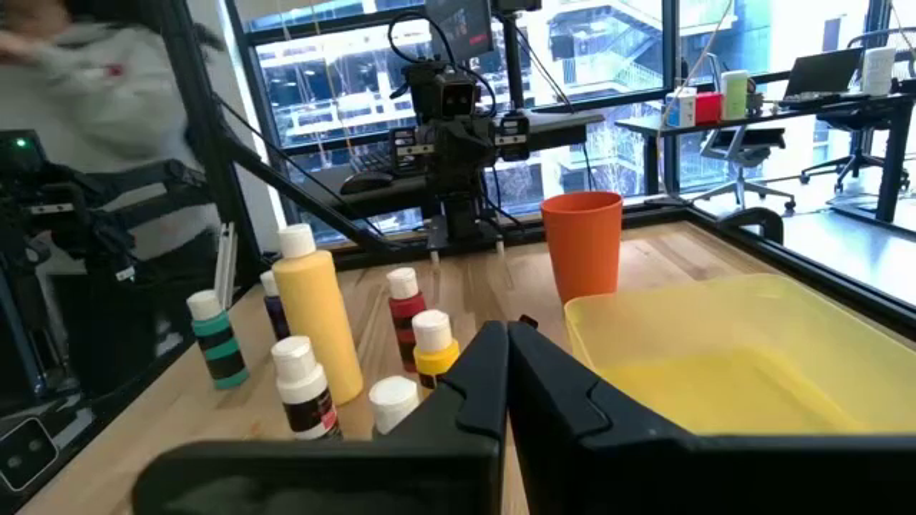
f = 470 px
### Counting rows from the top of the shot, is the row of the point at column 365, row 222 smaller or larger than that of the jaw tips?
The row number is smaller for the point at column 365, row 222.

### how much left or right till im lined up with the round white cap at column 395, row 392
Roughly 5.0 centimeters left.

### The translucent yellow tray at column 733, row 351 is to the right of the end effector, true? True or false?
true

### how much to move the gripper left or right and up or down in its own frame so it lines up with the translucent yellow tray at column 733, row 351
It's 22.1 centimeters right and 16.2 centimeters down in the gripper's frame.

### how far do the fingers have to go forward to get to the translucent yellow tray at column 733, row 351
That'd be 25.5 centimeters.

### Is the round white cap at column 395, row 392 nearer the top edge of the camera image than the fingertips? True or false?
False.

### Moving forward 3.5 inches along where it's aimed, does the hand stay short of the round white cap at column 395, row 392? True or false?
true

